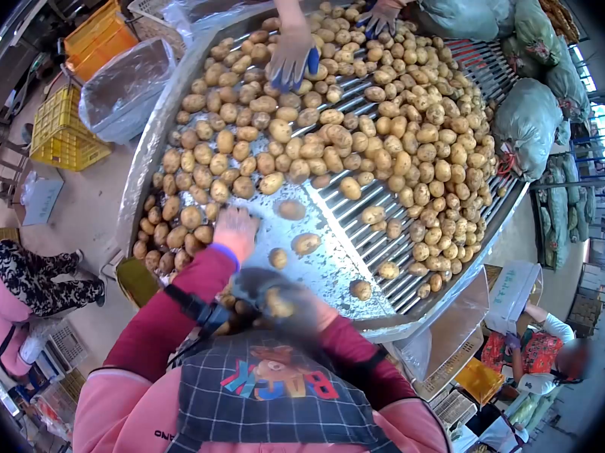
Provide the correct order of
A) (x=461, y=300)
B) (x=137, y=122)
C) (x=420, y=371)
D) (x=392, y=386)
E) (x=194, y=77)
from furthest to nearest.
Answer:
(x=461, y=300)
(x=137, y=122)
(x=420, y=371)
(x=194, y=77)
(x=392, y=386)

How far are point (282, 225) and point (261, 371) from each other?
337mm

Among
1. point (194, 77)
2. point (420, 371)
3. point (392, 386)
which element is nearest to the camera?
point (392, 386)

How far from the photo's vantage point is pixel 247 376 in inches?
9.13

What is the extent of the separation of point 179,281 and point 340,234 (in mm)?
368

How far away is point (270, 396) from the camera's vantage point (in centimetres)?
20.9

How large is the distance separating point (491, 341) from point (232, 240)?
1.63m

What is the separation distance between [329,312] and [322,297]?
126 millimetres

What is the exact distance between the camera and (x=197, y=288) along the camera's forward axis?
1.098ft

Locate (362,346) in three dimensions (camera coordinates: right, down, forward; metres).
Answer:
(0.115, 0.226, 0.388)

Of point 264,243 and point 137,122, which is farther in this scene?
point 137,122

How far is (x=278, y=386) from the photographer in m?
0.22

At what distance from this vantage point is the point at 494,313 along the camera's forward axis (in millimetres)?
927

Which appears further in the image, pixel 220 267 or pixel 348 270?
pixel 348 270

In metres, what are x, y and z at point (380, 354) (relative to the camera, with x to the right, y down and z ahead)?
(0.148, 0.241, 0.371)

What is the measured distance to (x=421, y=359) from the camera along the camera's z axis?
588mm

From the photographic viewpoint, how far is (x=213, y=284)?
0.35 meters

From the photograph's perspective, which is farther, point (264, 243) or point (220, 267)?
point (264, 243)

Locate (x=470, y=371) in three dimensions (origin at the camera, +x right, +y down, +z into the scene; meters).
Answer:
(1.372, 1.183, 1.238)

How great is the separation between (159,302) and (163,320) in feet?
0.09

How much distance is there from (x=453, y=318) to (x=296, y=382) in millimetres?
909

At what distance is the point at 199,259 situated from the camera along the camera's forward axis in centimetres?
36.2

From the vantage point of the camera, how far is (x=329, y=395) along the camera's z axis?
22.4cm
